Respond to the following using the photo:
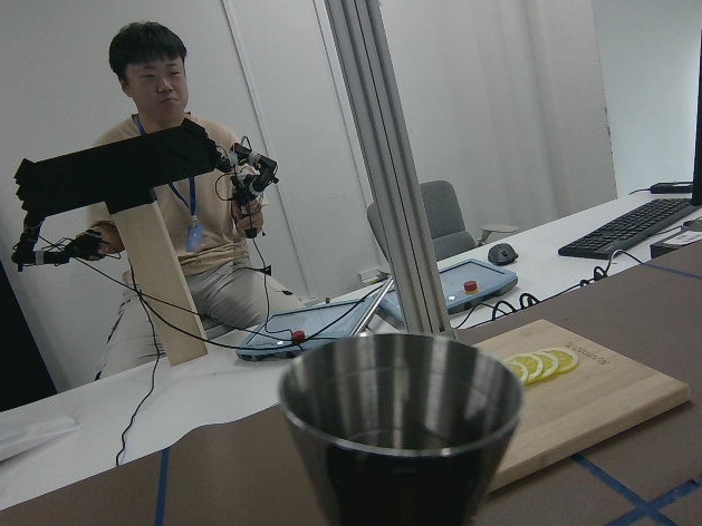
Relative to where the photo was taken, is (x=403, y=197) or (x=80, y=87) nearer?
(x=403, y=197)

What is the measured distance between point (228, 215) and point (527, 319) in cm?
116.9

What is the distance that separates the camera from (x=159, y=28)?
1.477 m

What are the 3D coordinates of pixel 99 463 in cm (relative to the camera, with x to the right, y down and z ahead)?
(-42.4, 33.8, 87.2)

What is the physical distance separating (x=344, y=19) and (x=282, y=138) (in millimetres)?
1978

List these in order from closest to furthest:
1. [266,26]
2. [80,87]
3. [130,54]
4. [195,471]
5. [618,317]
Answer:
[195,471] → [618,317] → [130,54] → [80,87] → [266,26]

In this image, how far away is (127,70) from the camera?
148.8 cm

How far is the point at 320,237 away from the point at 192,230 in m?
1.134

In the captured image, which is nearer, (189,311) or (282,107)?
(189,311)

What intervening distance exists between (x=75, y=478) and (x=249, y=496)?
1.548ft

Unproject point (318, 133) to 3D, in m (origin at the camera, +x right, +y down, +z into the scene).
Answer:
(-0.162, -0.653, 2.612)

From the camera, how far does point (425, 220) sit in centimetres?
71.5

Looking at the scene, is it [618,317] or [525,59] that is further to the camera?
[525,59]

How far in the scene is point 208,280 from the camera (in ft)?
5.367

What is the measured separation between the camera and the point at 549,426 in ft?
1.662

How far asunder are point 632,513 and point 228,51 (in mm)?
2462

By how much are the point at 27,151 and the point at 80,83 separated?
14.65 inches

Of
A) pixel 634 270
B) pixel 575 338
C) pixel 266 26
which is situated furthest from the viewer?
pixel 266 26

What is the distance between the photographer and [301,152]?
2.607m

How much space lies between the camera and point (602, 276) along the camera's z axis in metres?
0.937

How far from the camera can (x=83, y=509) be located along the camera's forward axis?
577mm

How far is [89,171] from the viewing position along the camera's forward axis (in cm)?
115.1

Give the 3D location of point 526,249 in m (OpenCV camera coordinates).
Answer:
(0.491, -0.039, 1.455)
